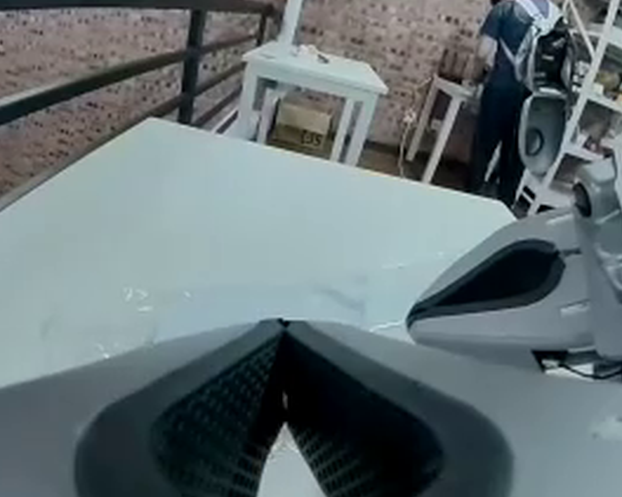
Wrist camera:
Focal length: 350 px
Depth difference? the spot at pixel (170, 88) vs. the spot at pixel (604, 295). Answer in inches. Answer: About 100.0 in.
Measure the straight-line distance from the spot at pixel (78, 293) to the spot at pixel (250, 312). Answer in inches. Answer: About 5.0 in.
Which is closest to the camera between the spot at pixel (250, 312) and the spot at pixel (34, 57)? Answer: The spot at pixel (250, 312).
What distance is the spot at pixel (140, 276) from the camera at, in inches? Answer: About 10.4 in.
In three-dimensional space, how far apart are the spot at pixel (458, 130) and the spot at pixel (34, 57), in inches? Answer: About 157.9 in.
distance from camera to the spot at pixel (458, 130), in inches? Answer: About 102.8 in.
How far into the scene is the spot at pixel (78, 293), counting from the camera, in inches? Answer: About 9.2 in.
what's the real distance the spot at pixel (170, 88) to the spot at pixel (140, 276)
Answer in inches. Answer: About 117.0 in.
